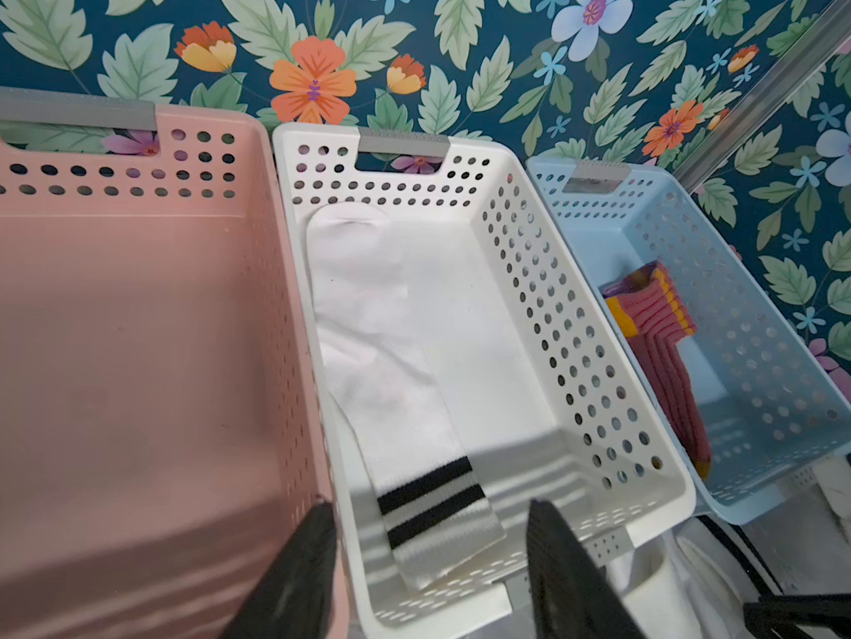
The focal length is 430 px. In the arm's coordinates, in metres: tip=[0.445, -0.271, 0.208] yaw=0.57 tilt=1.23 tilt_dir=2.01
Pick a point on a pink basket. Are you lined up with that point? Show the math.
Pink basket: at (81, 454)
Going straight down, the gripper lands at: (313, 621)
Offset right in the image ≈ -0.132 m
Offset up in the image ≈ 0.061 m
Image right, in the arm's axes = (cos(yaw), sin(yaw)) = (cos(0.57), sin(0.57)) = (0.842, 0.540)
Image up, in the arm's axes = (-sin(yaw), cos(yaw)) = (-0.540, 0.842)
Move = offset right * image right + offset up * image up = -0.132 * (0.842, 0.540) + 0.061 * (-0.540, 0.842) = (-0.144, -0.020) m
Goal = tip + move = (0.445, -0.271) + (-0.144, -0.020) = (0.301, -0.291) m
Distance to move = sqrt((-0.144)^2 + (-0.020)^2) = 0.145 m
Lined up (within 0.02 m)? 0.145 >= 0.02, so no
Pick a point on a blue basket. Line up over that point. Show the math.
Blue basket: at (778, 416)
Going straight down, the gripper lands at: (313, 621)
Offset right in the image ≈ 0.396 m
Offset up in the image ≈ 0.154 m
Image right, in the arm's axes = (cos(yaw), sin(yaw)) = (cos(0.57), sin(0.57)) = (0.842, 0.540)
Image up, in the arm's axes = (-sin(yaw), cos(yaw)) = (-0.540, 0.842)
Move = offset right * image right + offset up * image up = 0.396 * (0.842, 0.540) + 0.154 * (-0.540, 0.842) = (0.250, 0.344) m
Goal = tip + move = (0.445, -0.271) + (0.250, 0.344) = (0.695, 0.073) m
Distance to move = sqrt(0.250^2 + 0.344^2) = 0.425 m
Lined up already (within 0.02 m)? 0.425 >= 0.02, so no
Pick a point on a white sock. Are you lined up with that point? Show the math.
White sock: at (441, 521)
Going straight down, the gripper lands at: (313, 621)
Offset right in the image ≈ 0.070 m
Offset up in the image ≈ 0.049 m
Image right, in the arm's axes = (cos(yaw), sin(yaw)) = (cos(0.57), sin(0.57)) = (0.842, 0.540)
Image up, in the arm's axes = (-sin(yaw), cos(yaw)) = (-0.540, 0.842)
Move = offset right * image right + offset up * image up = 0.070 * (0.842, 0.540) + 0.049 * (-0.540, 0.842) = (0.032, 0.079) m
Goal = tip + move = (0.445, -0.271) + (0.032, 0.079) = (0.477, -0.192) m
Distance to move = sqrt(0.032^2 + 0.079^2) = 0.085 m
Lined up (within 0.02 m)? 0.085 >= 0.02, so no
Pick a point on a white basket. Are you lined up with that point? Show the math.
White basket: at (557, 424)
Going straight down, the gripper lands at: (313, 621)
Offset right in the image ≈ 0.169 m
Offset up in the image ≈ 0.125 m
Image right, in the arm's axes = (cos(yaw), sin(yaw)) = (cos(0.57), sin(0.57)) = (0.842, 0.540)
Image up, in the arm's axes = (-sin(yaw), cos(yaw)) = (-0.540, 0.842)
Move = offset right * image right + offset up * image up = 0.169 * (0.842, 0.540) + 0.125 * (-0.540, 0.842) = (0.075, 0.197) m
Goal = tip + move = (0.445, -0.271) + (0.075, 0.197) = (0.520, -0.074) m
Distance to move = sqrt(0.075^2 + 0.197^2) = 0.211 m
Lined up (within 0.02 m)? 0.211 >= 0.02, so no
